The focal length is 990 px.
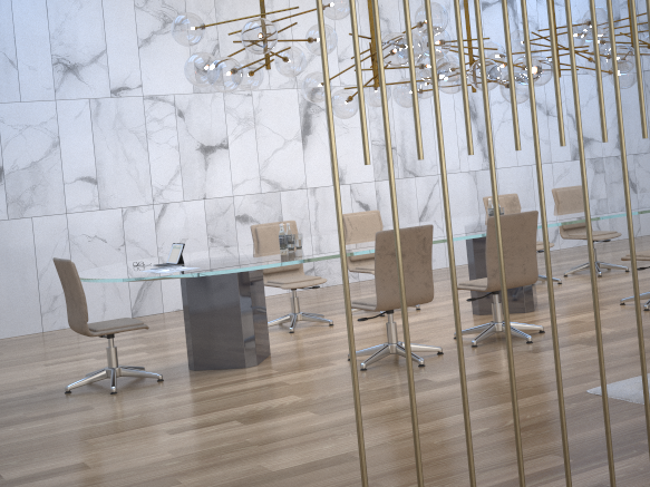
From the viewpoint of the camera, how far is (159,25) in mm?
11290

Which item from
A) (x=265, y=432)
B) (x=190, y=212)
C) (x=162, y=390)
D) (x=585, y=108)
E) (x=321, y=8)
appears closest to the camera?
(x=321, y=8)

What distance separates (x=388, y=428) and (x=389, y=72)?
26.1ft

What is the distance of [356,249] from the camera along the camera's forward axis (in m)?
7.60

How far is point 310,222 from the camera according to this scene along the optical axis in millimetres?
12301

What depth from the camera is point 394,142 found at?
42.2 ft

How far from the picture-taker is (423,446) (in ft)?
17.0

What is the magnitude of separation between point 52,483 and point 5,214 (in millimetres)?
5937

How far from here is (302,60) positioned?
863cm

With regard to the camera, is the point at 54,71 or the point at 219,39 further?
the point at 219,39

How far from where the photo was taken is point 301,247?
822 cm

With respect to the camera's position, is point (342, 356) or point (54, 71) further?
point (54, 71)

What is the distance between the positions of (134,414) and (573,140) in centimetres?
961

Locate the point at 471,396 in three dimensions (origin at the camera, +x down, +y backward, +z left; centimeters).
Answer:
(93, -614, -89)

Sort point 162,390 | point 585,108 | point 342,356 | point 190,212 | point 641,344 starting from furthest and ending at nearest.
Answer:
point 585,108 → point 190,212 → point 342,356 → point 162,390 → point 641,344

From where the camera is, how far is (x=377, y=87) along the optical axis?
9076mm

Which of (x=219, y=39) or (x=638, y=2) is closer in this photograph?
(x=219, y=39)

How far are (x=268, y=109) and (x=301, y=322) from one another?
10.9 ft

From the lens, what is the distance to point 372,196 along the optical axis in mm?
12729

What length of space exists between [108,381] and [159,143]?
14.0ft

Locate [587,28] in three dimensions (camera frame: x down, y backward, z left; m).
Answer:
(-1.97, -8.98, -2.40)

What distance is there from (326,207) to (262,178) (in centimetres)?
95

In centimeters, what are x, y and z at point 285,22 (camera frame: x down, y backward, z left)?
(-273, -1208, 48)
